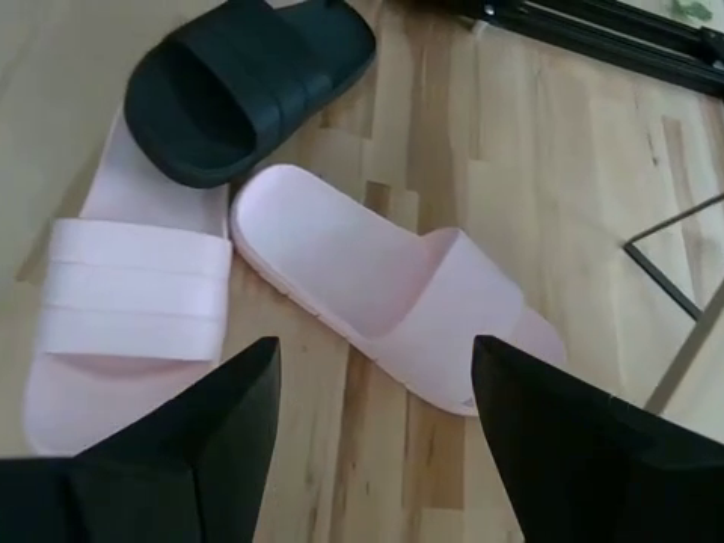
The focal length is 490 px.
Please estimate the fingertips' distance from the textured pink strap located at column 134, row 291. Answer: 0.196 m
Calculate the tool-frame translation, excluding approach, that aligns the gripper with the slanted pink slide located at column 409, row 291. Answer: right by 0.033 m, down by 0.062 m
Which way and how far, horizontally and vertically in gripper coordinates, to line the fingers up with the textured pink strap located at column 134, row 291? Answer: left by 0.120 m, down by 0.046 m
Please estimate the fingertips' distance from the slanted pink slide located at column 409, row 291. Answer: 0.197 m
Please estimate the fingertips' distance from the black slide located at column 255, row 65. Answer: 0.254 m
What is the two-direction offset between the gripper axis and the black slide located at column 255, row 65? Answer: left by 0.062 m, up by 0.070 m
